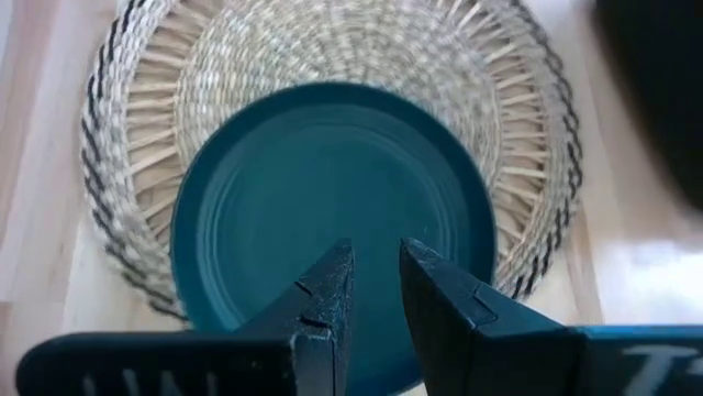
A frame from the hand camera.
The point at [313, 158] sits 25.0 centimeters from the camera.
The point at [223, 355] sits 3.4 centimeters from the camera.
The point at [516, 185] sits 27.3 centimeters from the camera.
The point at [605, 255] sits 26.6 centimeters from the camera.
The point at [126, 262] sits 23.4 centimeters from the camera.
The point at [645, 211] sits 27.9 centimeters from the camera.
